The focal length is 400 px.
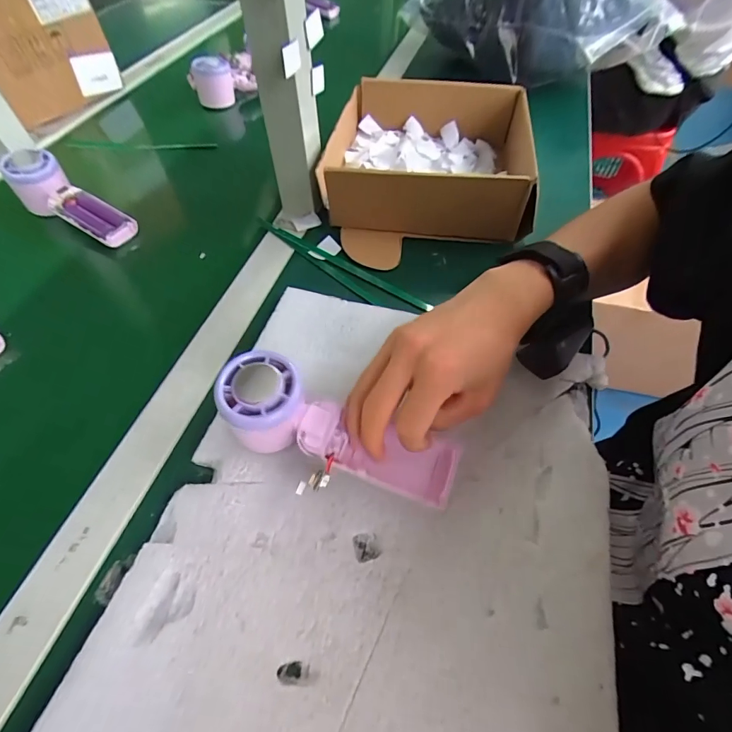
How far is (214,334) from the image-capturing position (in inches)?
13.98

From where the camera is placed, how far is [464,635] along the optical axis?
0.771 ft

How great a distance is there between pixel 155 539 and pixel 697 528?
318 mm

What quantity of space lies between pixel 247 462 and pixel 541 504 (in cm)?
20.3

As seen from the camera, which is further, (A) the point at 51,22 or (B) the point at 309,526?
(A) the point at 51,22

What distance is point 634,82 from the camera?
1.01 m

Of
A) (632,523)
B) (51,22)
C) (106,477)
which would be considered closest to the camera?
(106,477)

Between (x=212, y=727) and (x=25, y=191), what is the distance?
54.4cm

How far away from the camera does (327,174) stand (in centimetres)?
38.3

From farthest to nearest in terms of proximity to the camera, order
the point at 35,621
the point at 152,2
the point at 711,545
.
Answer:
1. the point at 152,2
2. the point at 35,621
3. the point at 711,545

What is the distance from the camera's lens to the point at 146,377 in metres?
0.57

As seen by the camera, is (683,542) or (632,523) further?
(632,523)

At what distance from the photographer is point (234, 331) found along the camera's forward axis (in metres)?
0.36

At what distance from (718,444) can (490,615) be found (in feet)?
0.51

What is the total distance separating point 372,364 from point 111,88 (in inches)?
28.44

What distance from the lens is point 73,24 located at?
1.813 ft

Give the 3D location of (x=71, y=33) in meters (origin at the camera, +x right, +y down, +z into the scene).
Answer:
(-0.426, -0.481, 0.558)

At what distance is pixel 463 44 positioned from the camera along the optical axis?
0.66 metres

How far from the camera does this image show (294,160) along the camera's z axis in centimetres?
40.4

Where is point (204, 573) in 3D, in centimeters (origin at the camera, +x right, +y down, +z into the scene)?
(-10.0, 12.8, 25.2)

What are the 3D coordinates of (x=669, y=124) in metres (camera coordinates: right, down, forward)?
(0.829, -0.662, 1.096)

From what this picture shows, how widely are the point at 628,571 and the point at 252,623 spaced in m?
0.27

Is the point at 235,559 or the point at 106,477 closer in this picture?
the point at 235,559
